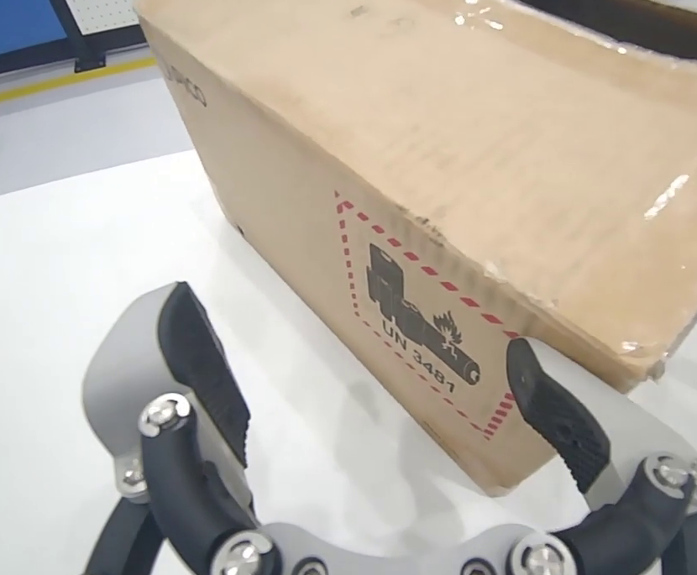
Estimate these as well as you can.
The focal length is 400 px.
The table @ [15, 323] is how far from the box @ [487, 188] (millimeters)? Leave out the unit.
359
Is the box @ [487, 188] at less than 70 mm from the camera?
no
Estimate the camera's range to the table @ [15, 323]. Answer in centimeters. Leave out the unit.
31.8
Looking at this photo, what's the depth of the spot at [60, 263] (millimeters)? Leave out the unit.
351
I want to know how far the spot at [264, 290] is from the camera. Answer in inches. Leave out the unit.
12.5
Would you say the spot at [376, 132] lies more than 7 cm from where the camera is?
yes
